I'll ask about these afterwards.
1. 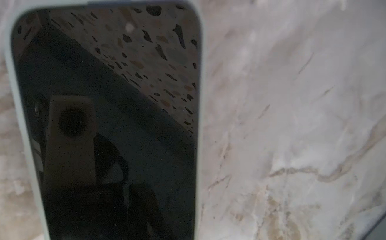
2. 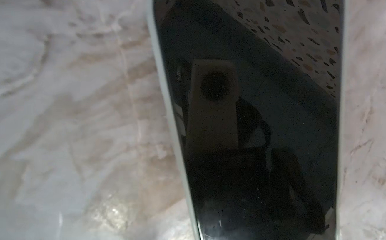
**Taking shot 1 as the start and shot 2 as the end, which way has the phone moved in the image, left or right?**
right

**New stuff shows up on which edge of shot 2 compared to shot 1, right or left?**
left

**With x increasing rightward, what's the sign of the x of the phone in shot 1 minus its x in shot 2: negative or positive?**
negative

